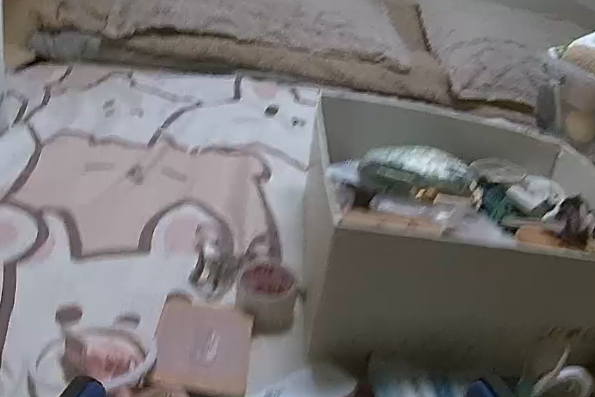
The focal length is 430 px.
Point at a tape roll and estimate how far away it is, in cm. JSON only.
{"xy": [268, 292], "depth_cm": 30.1}
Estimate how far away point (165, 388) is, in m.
0.228
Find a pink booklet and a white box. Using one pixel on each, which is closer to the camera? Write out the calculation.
Pink booklet: pixel (204, 348), depth ≈ 26.3 cm
White box: pixel (482, 296), depth ≈ 23.0 cm
Compare the depths: 23.0 < 26.3
Closer to the camera: white box
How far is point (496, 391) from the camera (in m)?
0.096
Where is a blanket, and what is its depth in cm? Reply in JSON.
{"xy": [259, 24], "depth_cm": 81.5}
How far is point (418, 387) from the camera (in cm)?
23.7
